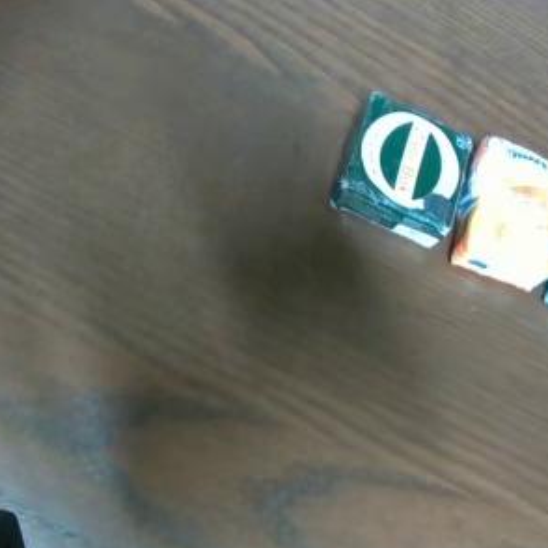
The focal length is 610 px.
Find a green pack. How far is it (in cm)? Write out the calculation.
Location: (405, 164)
Opposite edges: (350, 146), (457, 193)
Apparent span = sqrt((457 - 350)^2 + (193 - 146)^2) = 117 px
Real span ≈ 6.2 cm
Depth = focal length * real span / apparent span = 610 * 6.2 / 117 = 32.3 cm
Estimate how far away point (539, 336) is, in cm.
33.9
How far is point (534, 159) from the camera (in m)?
0.330
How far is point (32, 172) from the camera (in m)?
0.283
